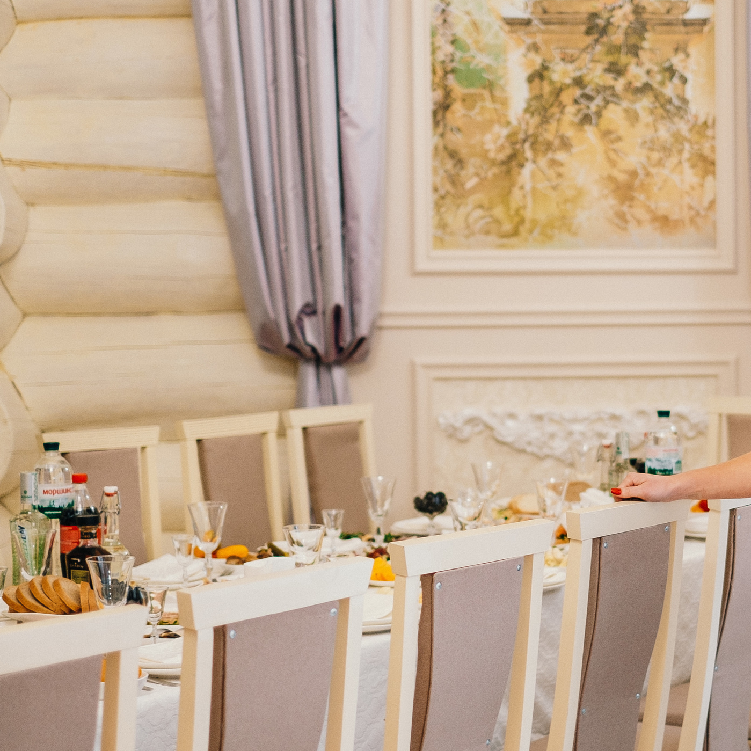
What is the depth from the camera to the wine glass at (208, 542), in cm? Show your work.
Edges: (190, 503), (210, 582)
True size across the view ≈ 17.2 cm
Size in the image = √((210 − 190)² + (582 − 503)²) = 81 px
Focal length ≈ 2020 px
Depth = focal length × true size ÷ size in the image = 2020 × 17.2 ÷ 81 = 428.9 cm
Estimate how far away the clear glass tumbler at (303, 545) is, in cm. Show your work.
Edges: (303, 524), (303, 566)
True size across the view ≈ 9.3 cm
Size in the image = 566 − 524 = 42 px
Depth = focal length × true size ÷ size in the image = 2020 × 9.3 ÷ 42 = 447.3 cm
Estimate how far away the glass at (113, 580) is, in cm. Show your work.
Edges: (110, 554), (110, 606)
True size across the view ≈ 10.6 cm
Size in the image = 606 − 554 = 52 px
Depth = focal length × true size ÷ size in the image = 2020 × 10.6 ÷ 52 = 411.8 cm
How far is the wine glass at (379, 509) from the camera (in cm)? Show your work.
Edges: (392, 477), (379, 544)
True size across the view ≈ 16.5 cm
Size in the image = √((392 − 379)² + (544 − 477)²) = 68 px
Depth = focal length × true size ÷ size in the image = 2020 × 16.5 ÷ 68 = 490.1 cm
